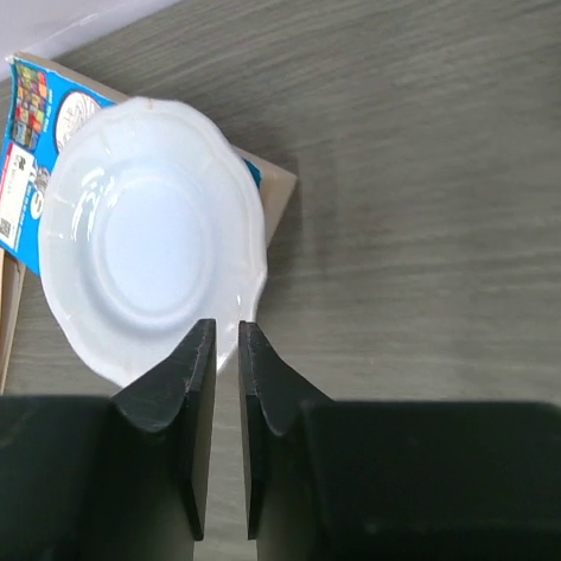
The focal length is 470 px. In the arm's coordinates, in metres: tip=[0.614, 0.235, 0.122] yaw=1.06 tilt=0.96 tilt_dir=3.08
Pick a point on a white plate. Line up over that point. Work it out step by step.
White plate: pixel (153, 228)
Going straight down, the gripper lands at: (328, 305)
Offset right in the picture ~ -0.085 m
Offset up in the picture ~ 0.039 m
Picture right, in the arm's axes = (cos(yaw), sin(yaw)) = (cos(1.06), sin(1.06)) = (0.489, 0.872)
Picture up, in the arm's axes = (-sin(yaw), cos(yaw)) = (-0.872, 0.489)
Move = offset right * picture right + offset up * picture up = -0.085 * (0.489, 0.872) + 0.039 * (-0.872, 0.489) = (-0.076, -0.055) m
New position = tip + move = (0.614, 0.235) + (-0.076, -0.055) = (0.538, 0.180) m
Length of the move = sqrt((-0.076)**2 + (-0.055)**2) = 0.094 m
Already lined up (within 0.02 m)? 0.094 >= 0.02, so no
